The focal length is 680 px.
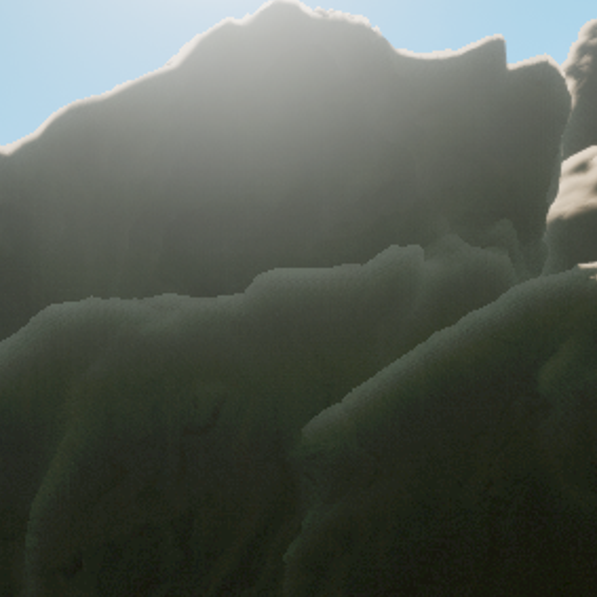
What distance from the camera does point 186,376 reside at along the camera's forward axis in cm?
2124

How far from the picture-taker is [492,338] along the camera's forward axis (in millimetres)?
18123

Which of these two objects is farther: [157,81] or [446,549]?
[157,81]

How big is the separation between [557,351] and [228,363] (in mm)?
9720

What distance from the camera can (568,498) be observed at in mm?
15620

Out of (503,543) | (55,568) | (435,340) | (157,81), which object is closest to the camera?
(503,543)

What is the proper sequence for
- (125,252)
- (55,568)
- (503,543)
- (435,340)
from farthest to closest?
(125,252)
(55,568)
(435,340)
(503,543)

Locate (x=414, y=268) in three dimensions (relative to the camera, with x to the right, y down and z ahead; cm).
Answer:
(474, -123, 2713)

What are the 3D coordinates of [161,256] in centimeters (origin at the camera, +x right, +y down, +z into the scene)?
(-673, -244, 3706)

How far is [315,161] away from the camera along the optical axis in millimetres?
40120

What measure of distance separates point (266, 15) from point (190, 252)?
55.2 feet

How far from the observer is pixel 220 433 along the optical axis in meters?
20.3

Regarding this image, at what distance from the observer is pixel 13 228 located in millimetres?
45507

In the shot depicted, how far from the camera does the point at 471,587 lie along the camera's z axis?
1592cm

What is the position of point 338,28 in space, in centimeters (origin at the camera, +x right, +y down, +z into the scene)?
(264, -1839, 4413)

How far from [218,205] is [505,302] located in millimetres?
22830

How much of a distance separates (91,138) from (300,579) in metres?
30.0

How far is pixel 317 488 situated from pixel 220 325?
5867mm

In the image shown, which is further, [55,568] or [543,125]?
[543,125]

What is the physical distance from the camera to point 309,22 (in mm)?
43154

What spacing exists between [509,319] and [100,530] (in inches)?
459

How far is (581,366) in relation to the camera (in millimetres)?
15366
